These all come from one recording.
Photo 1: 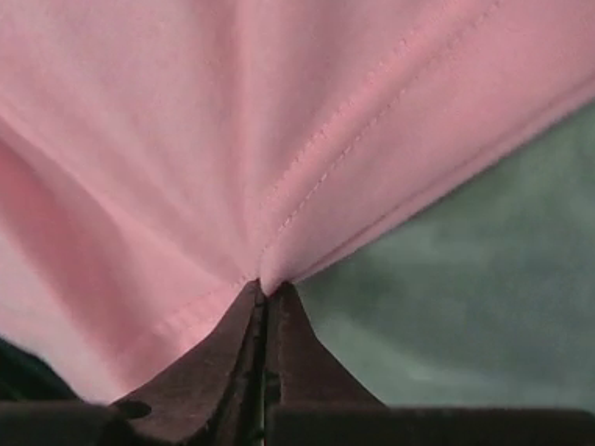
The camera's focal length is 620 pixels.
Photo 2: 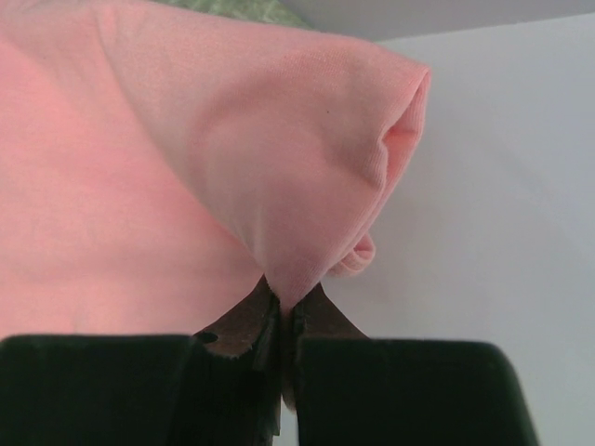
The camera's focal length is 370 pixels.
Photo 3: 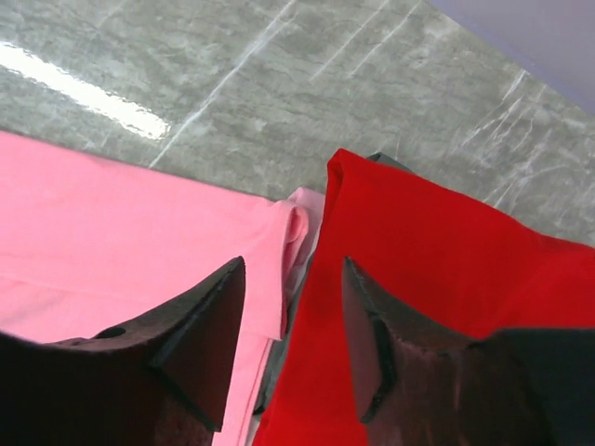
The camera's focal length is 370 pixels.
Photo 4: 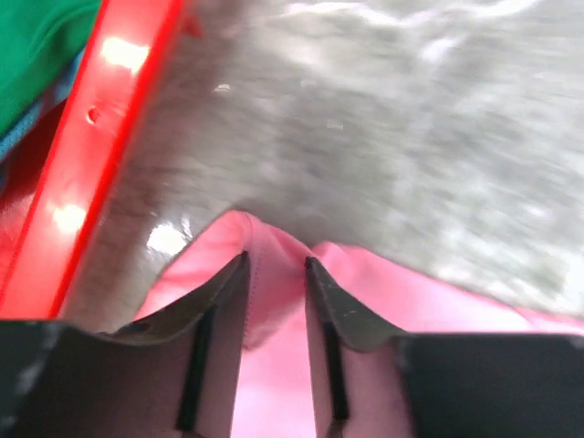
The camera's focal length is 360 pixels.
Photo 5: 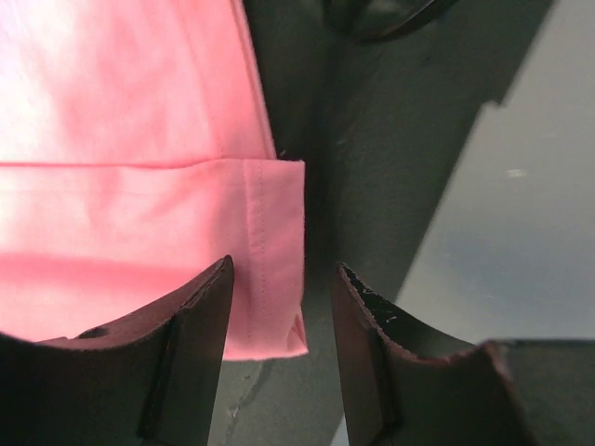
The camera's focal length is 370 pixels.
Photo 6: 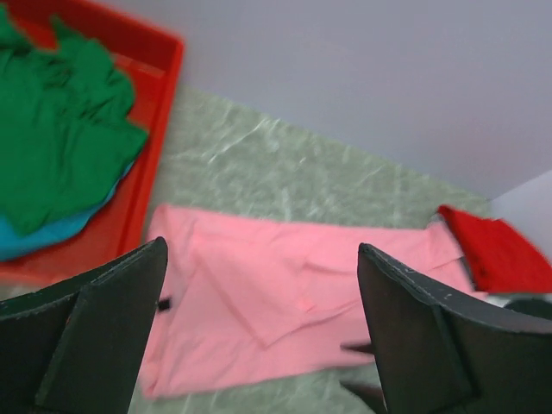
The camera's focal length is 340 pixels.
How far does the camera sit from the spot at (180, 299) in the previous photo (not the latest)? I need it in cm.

9.8 cm

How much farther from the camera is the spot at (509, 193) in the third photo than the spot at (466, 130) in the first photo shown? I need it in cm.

18.0 cm

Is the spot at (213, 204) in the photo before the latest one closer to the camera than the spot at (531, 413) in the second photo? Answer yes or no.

Yes

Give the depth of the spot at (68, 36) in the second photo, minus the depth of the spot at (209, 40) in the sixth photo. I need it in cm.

-40.0 cm

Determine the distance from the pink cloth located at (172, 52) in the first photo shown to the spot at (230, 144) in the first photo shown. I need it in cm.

2.3 cm

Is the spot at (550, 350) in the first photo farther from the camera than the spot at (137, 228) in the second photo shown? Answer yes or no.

No

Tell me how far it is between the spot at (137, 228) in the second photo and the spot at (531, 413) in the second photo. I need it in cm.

27.3 cm

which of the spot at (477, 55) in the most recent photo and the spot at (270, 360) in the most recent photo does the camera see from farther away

The spot at (477, 55) in the most recent photo

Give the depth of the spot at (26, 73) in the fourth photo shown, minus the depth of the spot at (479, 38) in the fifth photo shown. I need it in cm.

-3.9 cm

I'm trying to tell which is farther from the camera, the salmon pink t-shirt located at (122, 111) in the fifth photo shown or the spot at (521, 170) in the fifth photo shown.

The spot at (521, 170) in the fifth photo shown

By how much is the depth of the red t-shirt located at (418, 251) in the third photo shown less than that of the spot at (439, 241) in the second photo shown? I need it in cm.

8.9 cm

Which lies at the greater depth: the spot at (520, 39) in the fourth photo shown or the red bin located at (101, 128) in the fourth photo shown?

The spot at (520, 39) in the fourth photo shown

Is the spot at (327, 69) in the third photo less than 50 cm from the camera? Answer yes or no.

Yes

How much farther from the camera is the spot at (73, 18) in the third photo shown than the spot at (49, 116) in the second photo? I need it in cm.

4.0 cm

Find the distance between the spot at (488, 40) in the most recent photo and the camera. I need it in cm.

54.6 cm

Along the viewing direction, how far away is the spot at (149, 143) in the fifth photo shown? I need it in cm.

13.9 cm

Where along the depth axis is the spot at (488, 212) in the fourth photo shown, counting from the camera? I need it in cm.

18.0 cm

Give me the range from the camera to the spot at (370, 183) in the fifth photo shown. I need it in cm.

15.7 cm

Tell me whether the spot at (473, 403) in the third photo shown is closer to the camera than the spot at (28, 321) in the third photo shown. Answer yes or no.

Yes

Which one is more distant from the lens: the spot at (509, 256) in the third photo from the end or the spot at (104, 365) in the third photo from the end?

The spot at (509, 256) in the third photo from the end

